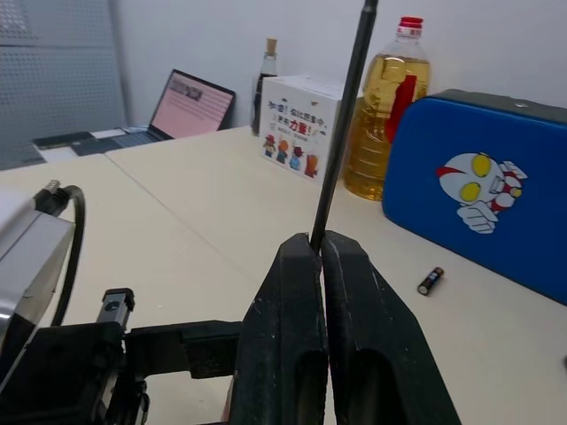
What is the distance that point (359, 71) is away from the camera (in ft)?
0.281

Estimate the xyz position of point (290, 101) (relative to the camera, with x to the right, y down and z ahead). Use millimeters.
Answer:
(18, -190, 600)

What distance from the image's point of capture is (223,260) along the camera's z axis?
1.347 feet

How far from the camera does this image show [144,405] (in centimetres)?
15.6

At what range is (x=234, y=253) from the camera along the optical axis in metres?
0.423

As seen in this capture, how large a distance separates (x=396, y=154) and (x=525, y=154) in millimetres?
149

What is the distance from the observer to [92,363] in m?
0.114

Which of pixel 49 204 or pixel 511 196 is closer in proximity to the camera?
pixel 49 204

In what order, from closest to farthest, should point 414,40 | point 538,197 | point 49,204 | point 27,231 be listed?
point 27,231 → point 49,204 → point 538,197 → point 414,40

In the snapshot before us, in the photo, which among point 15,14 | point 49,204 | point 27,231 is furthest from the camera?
point 15,14

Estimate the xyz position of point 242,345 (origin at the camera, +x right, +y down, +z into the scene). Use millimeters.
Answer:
(-7, 23, 60)

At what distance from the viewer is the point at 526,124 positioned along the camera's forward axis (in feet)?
1.212

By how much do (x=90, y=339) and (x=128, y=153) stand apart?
59.3 centimetres

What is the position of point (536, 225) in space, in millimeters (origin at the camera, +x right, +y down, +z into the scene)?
(289, 16, 385)

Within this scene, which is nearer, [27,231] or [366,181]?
[27,231]

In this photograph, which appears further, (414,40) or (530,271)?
(414,40)

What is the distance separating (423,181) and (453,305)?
165 millimetres

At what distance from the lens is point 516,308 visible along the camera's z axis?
15.13 inches

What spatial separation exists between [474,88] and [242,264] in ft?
1.405

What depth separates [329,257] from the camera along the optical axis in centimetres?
8.3

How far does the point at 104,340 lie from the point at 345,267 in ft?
0.321

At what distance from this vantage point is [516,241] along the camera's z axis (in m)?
0.404

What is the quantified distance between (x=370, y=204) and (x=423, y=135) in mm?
145
